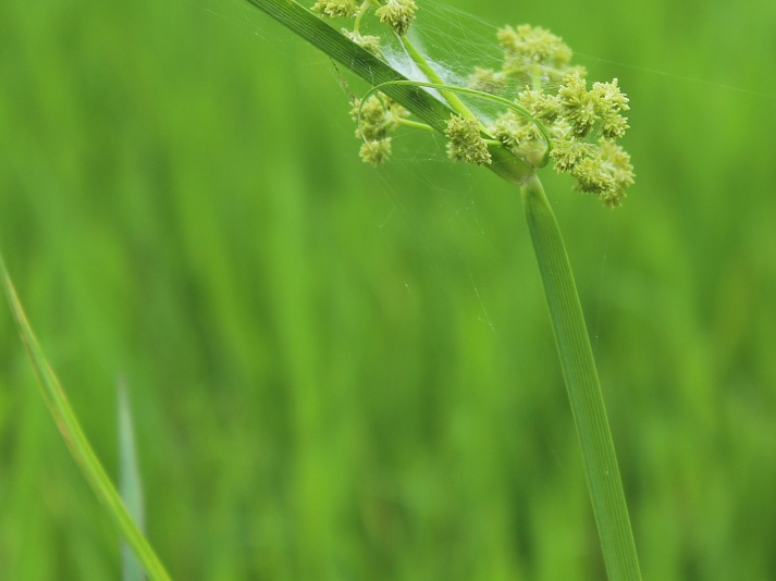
Estimate the true distance between the flower head at (562, 113) and the green plant stalk at (360, 65).
=> 2.5 centimeters
Looking at this photo, what's the depth of the plant stem at (435, 76)?
=> 22.3 centimeters
What is the distance between the camera and the flower head at (562, 113)?
=> 21.6 centimeters
So is the green plant stalk at (360, 65) further from the camera than 14 centimeters, would you say?
=> yes
